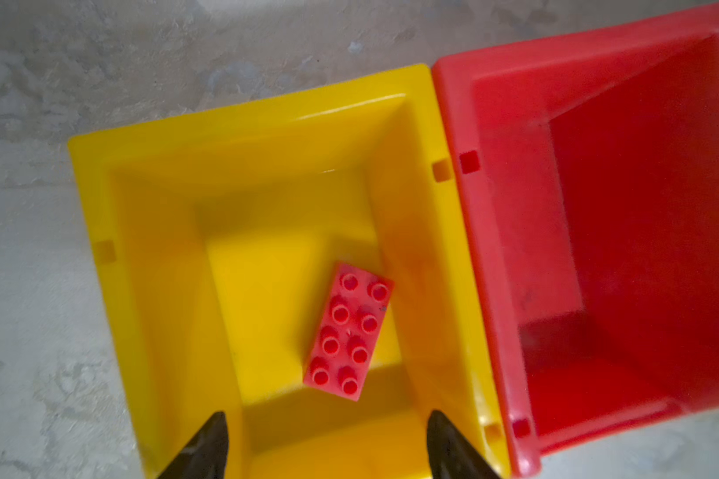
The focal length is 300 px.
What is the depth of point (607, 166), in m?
0.153
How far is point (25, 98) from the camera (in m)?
0.160
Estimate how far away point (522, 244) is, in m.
0.180
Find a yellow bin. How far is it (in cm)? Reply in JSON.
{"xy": [229, 200], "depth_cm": 16.7}
